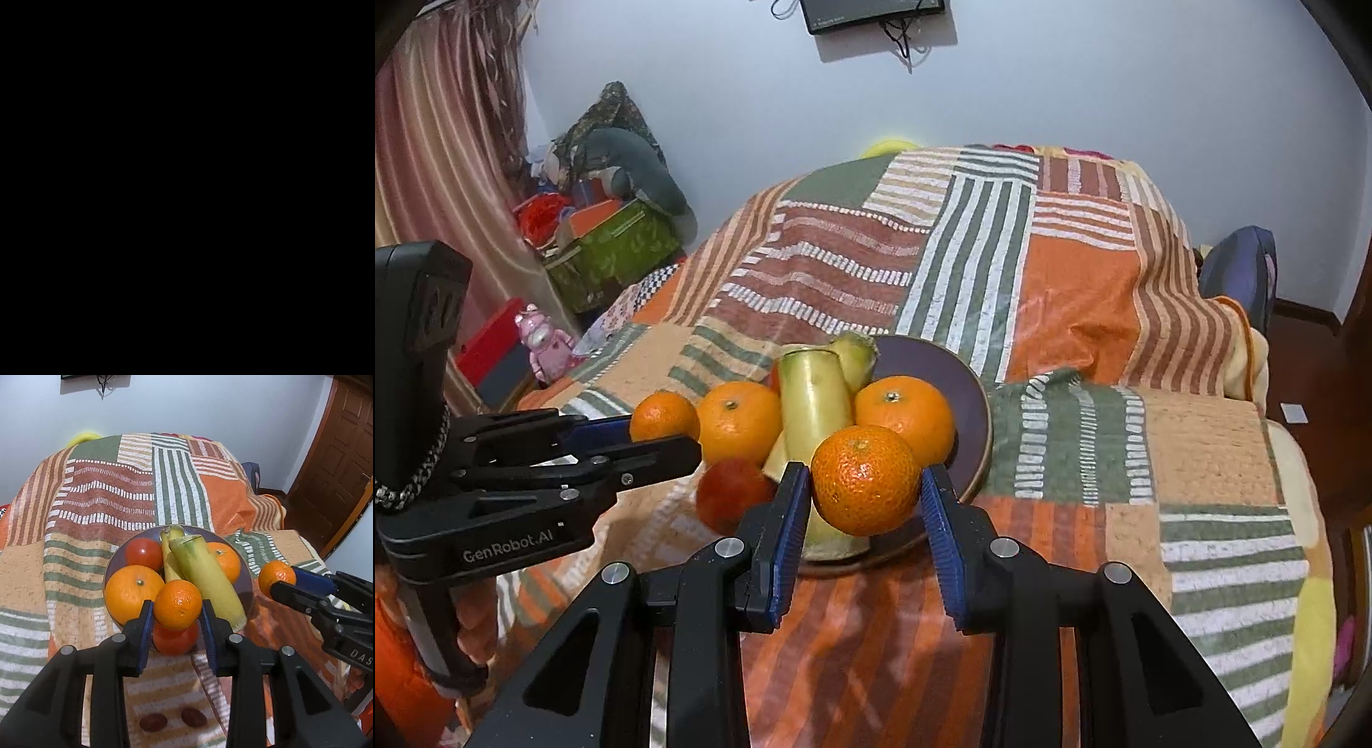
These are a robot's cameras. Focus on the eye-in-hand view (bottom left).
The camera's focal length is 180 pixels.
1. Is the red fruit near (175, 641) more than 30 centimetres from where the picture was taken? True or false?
False.
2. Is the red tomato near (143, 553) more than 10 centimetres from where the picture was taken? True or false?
True.
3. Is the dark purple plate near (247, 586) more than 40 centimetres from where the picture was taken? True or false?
False.
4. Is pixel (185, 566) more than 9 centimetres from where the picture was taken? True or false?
True.
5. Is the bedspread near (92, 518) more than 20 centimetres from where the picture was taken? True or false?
True.
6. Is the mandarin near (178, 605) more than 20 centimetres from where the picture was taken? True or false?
False.
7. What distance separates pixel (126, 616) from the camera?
15.6 centimetres.
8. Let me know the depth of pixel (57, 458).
25.8 centimetres.
